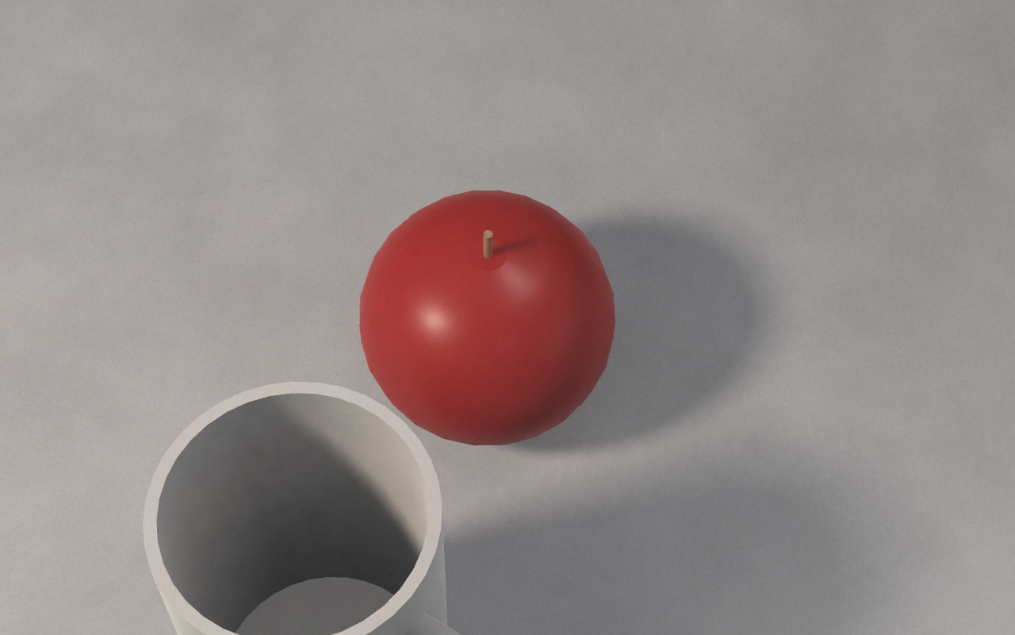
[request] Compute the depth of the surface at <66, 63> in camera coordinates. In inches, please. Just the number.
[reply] 23.4
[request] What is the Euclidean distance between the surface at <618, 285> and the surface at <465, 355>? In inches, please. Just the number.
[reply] 3.7
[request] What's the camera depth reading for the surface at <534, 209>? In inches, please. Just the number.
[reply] 19.4
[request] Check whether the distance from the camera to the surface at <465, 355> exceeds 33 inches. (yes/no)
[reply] no
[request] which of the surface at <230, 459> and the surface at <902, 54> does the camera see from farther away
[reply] surface at <902, 54>
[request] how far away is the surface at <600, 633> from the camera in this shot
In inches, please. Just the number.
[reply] 19.5
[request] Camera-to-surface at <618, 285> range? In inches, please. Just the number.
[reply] 21.8
